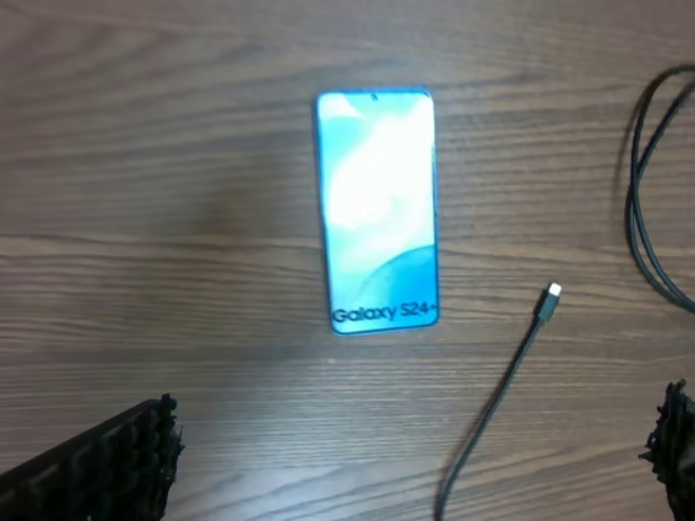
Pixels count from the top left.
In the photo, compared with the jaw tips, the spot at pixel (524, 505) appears lower.
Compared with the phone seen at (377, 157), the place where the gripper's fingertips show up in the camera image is lower.
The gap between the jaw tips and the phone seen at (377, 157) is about 23 centimetres.
